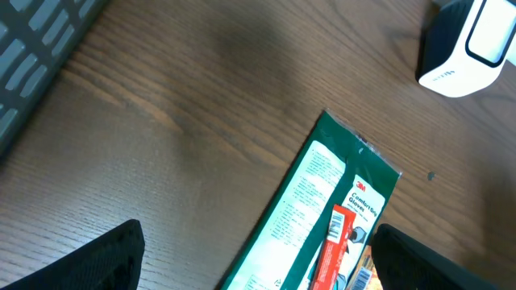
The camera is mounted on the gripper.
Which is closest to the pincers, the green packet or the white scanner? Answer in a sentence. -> Closest is the green packet.
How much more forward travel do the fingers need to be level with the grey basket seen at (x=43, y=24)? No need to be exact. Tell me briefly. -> 10 cm or so.
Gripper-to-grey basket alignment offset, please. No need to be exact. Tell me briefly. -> Roughly 13 cm left and 7 cm up.
